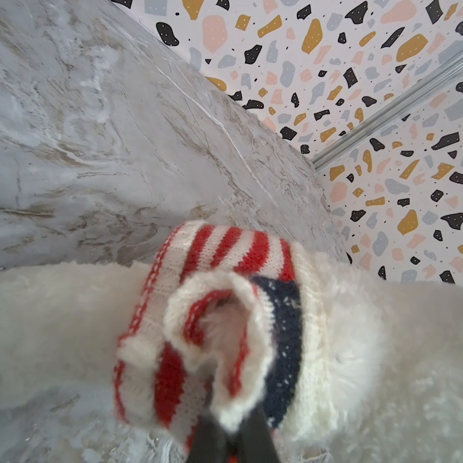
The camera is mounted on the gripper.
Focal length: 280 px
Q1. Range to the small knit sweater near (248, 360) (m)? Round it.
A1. 0.09 meters

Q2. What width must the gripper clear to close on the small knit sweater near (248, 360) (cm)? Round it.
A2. 8 centimeters

